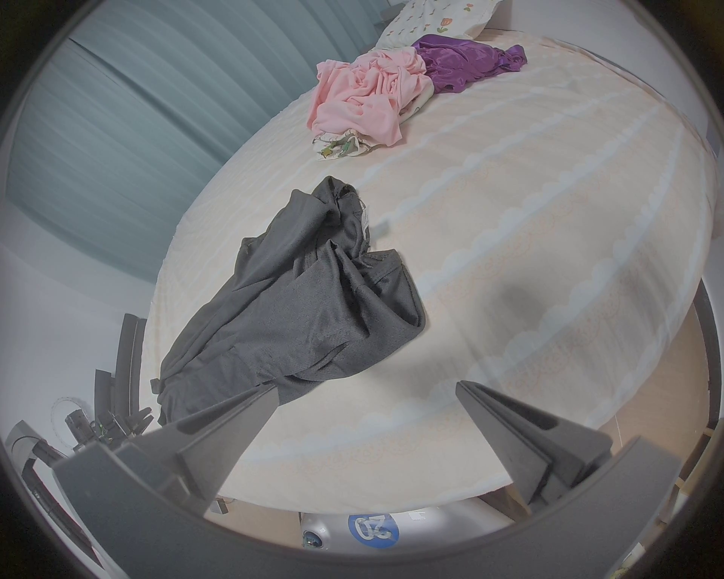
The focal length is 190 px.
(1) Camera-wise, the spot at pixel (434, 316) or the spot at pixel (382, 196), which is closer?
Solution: The spot at pixel (434, 316).
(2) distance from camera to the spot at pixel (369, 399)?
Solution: 132 millimeters.
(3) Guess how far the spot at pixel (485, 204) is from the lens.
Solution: 142 millimeters.
